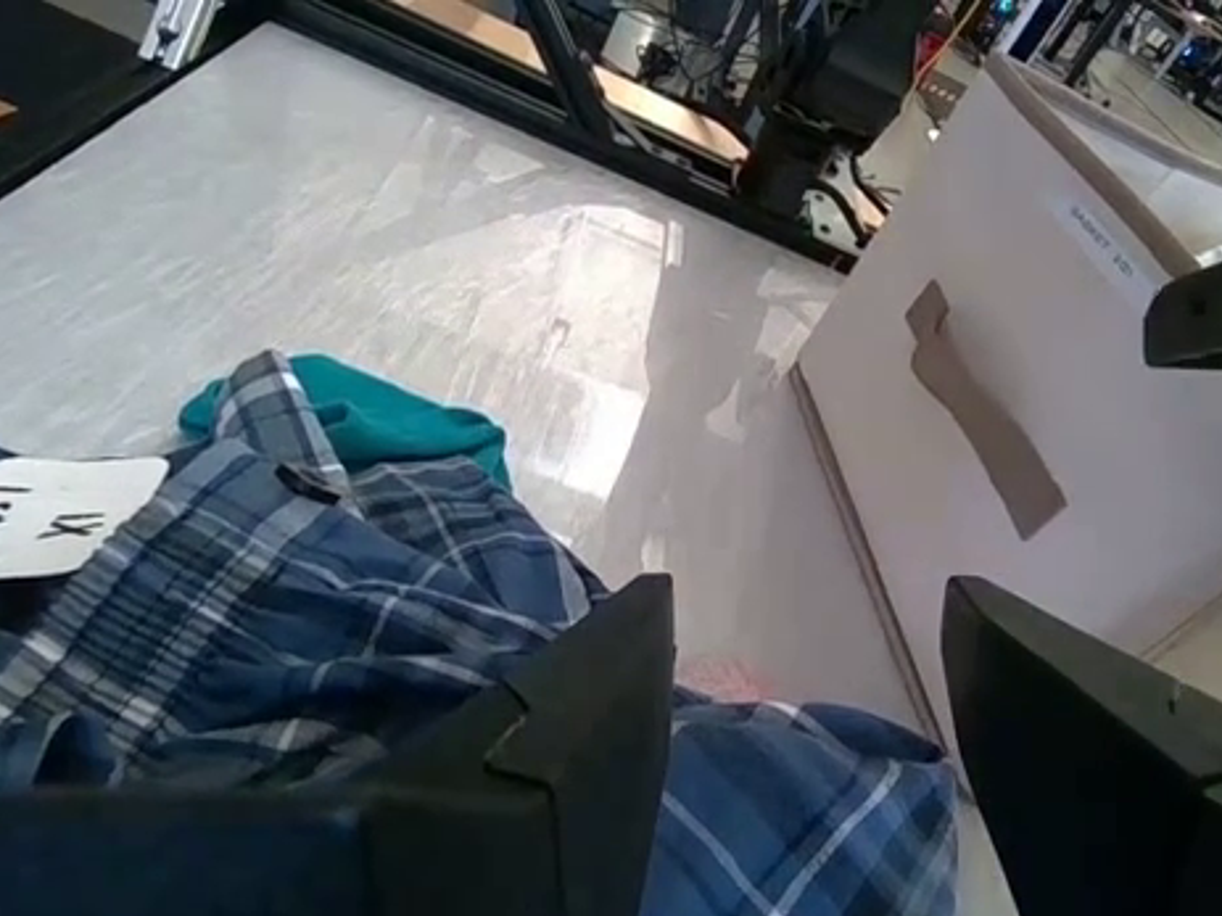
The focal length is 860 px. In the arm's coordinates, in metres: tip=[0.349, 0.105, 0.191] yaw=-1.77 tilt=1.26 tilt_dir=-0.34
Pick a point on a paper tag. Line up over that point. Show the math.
Paper tag: pixel (35, 513)
Spot straight below the gripper: (764, 696)
Error right in the picture ≈ -0.122 m
Error up in the picture ≈ 0.045 m
Picture right, in the arm's axes = (cos(yaw), sin(yaw)) = (cos(-1.77), sin(-1.77)) = (-0.198, -0.980)
Picture up, in the arm's axes = (-sin(yaw), cos(yaw)) = (0.980, -0.198)
Move = error right × picture right + error up × picture up = -0.122 × (-0.198, -0.980) + 0.045 × (0.980, -0.198) = (0.068, 0.111) m
Goal = tip + move = (0.349, 0.105) + (0.068, 0.111) = (0.417, 0.216) m
Length of the move = √(0.068² + 0.111²) = 0.130 m
Already lined up (within 0.02 m)? 0.130 ≥ 0.02, so no
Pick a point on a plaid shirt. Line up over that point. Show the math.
Plaid shirt: pixel (281, 621)
Spot straight below the gripper: (764, 696)
Error right in the picture ≈ -0.072 m
Error up in the picture ≈ 0.026 m
Picture right, in the arm's axes = (cos(yaw), sin(yaw)) = (cos(-1.77), sin(-1.77)) = (-0.198, -0.980)
Picture up, in the arm's axes = (-sin(yaw), cos(yaw)) = (0.980, -0.198)
Move = error right × picture right + error up × picture up = -0.072 × (-0.198, -0.980) + 0.026 × (0.980, -0.198) = (0.040, 0.065) m
Goal = tip + move = (0.349, 0.105) + (0.040, 0.065) = (0.389, 0.170) m
Length of the move = √(0.040² + 0.065²) = 0.076 m
Already lined up (within 0.02 m)? 0.076 ≥ 0.02, so no
